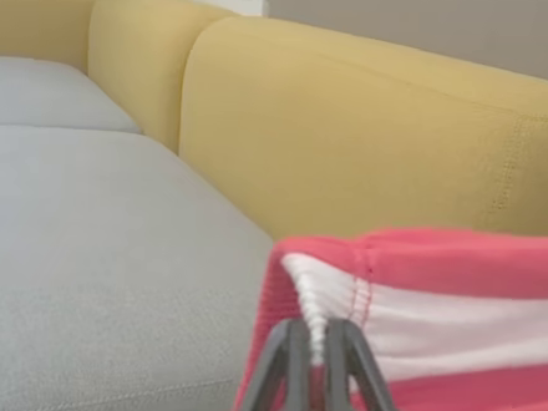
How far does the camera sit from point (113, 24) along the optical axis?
2.271 m

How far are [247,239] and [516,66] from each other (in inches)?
21.52

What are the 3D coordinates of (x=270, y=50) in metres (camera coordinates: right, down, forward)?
(-0.003, -0.298, 1.235)

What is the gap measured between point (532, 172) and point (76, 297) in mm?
547

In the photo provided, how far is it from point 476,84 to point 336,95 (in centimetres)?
25.4

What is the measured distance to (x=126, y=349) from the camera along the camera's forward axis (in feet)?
2.127

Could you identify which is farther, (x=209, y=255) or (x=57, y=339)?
(x=209, y=255)

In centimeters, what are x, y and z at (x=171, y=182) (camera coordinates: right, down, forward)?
(-20.2, -4.3, 124.2)

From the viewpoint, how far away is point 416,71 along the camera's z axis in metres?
0.892

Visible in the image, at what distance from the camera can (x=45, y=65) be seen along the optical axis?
248.4cm

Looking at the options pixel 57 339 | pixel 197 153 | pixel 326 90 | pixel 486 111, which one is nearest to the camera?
pixel 57 339

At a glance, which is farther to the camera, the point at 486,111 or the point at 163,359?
the point at 486,111

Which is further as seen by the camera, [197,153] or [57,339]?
[197,153]

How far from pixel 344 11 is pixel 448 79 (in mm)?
770

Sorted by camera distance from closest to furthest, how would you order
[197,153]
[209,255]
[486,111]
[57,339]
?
[57,339] < [486,111] < [209,255] < [197,153]

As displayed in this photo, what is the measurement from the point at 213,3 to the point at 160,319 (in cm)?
177.5

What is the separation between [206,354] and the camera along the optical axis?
0.668 metres

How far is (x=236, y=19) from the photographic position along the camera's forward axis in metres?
1.504

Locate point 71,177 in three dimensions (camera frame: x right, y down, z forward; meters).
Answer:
(-0.364, -0.048, 1.143)

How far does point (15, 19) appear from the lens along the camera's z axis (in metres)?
2.606

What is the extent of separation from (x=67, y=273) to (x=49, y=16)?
7.040 ft

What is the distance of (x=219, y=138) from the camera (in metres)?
1.402

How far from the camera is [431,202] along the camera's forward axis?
0.764m
